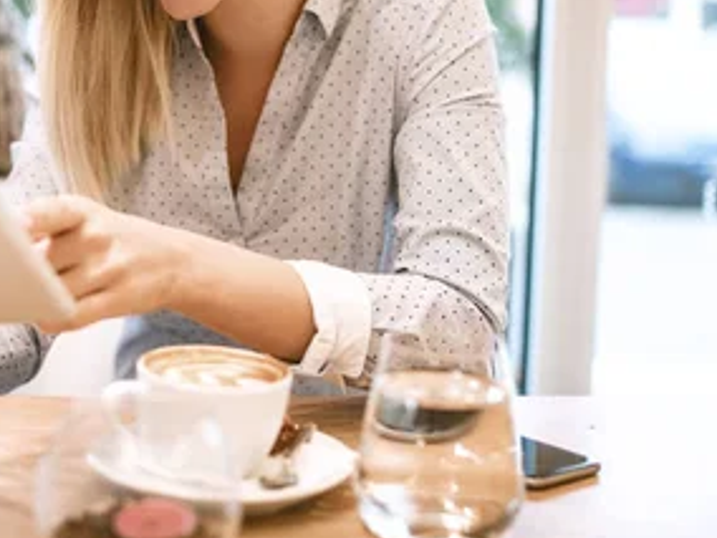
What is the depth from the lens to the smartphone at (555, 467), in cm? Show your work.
Edge pixels: (519, 443), (600, 468)
Actual size across the view: about 6.6 cm
Size in pixels = sqrt((600 - 519)^2 + (468 - 443)^2) = 85 px
Focal length: about 1310 px
Distance = focal length * actual size / size in pixels = 1310 * 6.6 / 85 = 101.7 cm
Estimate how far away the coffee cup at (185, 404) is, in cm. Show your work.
Edge pixels: (101, 399), (290, 399)
Actual size across the view: about 12.5 cm
Size in pixels = 290 - 101 = 189 px
Distance = focal length * actual size / size in pixels = 1310 * 12.5 / 189 = 86.6 cm
